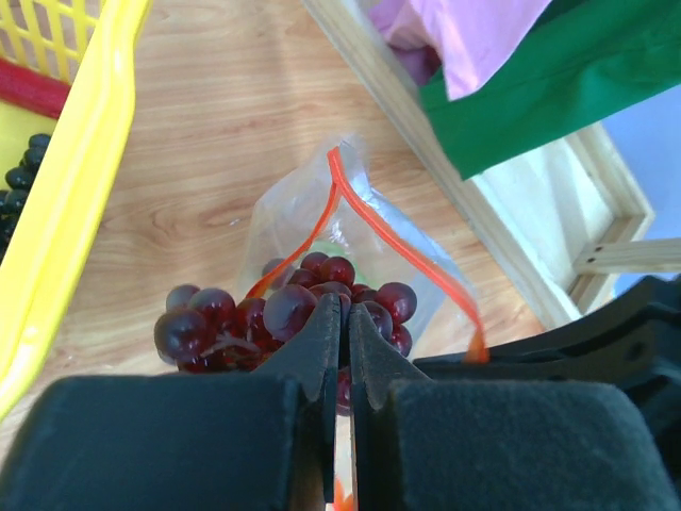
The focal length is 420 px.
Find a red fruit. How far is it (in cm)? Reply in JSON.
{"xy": [396, 297], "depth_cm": 18.0}
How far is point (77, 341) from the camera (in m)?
0.339
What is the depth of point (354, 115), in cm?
46.0
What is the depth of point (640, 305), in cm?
14.8
